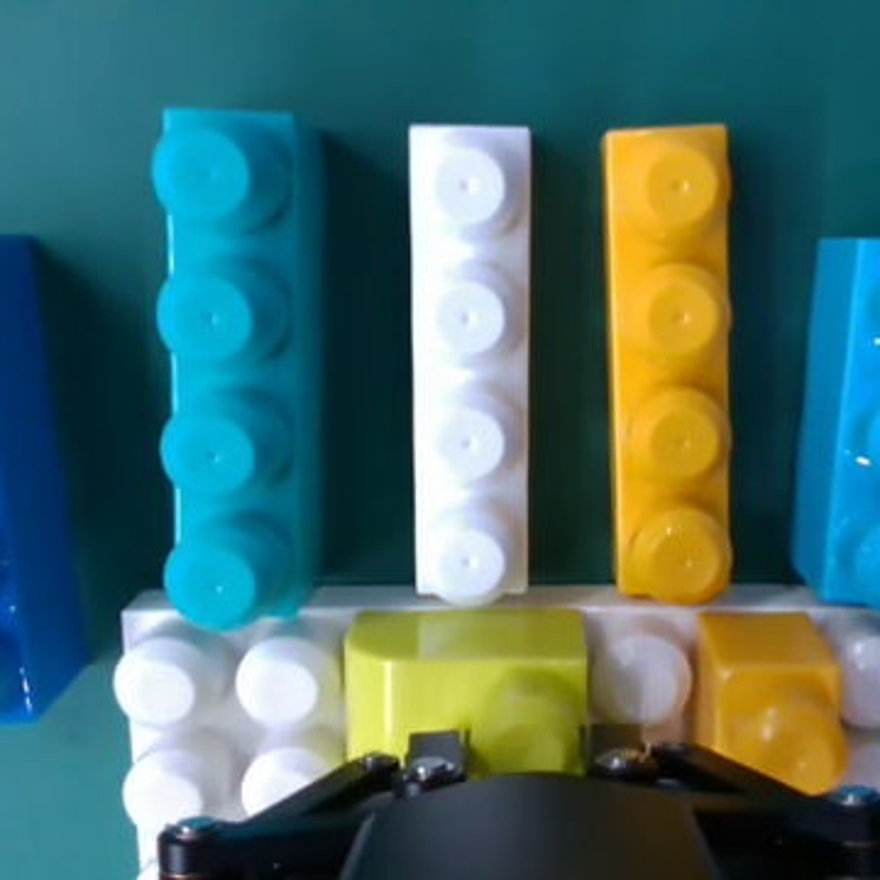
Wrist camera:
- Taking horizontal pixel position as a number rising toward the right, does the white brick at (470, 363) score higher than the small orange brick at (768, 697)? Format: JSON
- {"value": "no"}
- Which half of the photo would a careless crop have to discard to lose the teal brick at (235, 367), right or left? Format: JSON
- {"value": "left"}
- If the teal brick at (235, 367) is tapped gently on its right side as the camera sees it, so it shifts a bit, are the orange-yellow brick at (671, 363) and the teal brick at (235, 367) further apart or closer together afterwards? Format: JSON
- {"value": "further apart"}
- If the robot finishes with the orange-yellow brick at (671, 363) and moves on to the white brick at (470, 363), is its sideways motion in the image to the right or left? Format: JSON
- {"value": "left"}
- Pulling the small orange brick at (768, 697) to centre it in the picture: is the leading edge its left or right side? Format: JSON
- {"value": "left"}
